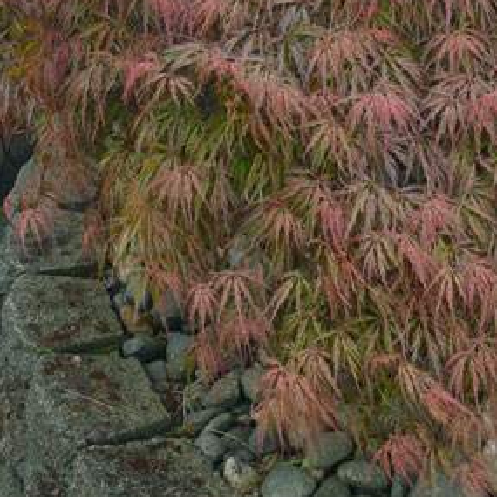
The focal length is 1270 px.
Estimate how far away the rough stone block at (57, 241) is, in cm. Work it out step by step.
Edge pixels: (8, 255), (93, 256)
Physical span ~ 23.8 cm
Apparent span = sqrt((93 - 8)**2 + (256 - 255)**2) = 85 px
Distance from the camera = focal length * physical span / apparent span = 1270 * 23.8 / 85 = 355.6 cm
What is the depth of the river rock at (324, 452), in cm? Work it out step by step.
Edge pixels: (306, 467), (348, 435)
Physical span ~ 11.4 cm
Apparent span = sqrt((348 - 306)**2 + (467 - 435)**2) = 53 px
Distance from the camera = focal length * physical span / apparent span = 1270 * 11.4 / 53 = 273.2 cm
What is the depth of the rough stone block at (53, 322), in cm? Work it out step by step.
Edge pixels: (0, 318), (118, 318)
Physical span ~ 30.4 cm
Apparent span = 118 - 0 = 118 px
Distance from the camera = focal length * physical span / apparent span = 1270 * 30.4 / 118 = 327.2 cm
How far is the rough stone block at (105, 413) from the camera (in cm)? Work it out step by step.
Edge pixels: (23, 413), (169, 414)
Physical span ~ 33.8 cm
Apparent span = sqrt((169 - 23)**2 + (414 - 413)**2) = 146 px
Distance from the camera = focal length * physical span / apparent span = 1270 * 33.8 / 146 = 294.0 cm
